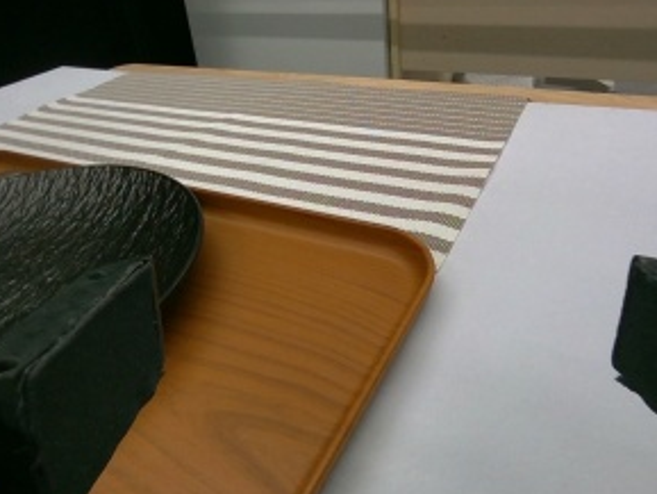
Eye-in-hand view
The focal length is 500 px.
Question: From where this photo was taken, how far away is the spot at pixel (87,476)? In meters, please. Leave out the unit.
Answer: 0.069

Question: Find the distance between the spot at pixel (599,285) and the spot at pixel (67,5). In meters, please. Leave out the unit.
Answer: 1.443

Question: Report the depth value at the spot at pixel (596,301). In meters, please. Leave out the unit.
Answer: 0.202

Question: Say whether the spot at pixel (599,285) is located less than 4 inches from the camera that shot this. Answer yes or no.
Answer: no

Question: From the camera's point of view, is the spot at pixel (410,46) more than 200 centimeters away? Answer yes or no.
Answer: no

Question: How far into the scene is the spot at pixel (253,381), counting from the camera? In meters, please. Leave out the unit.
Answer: 0.185

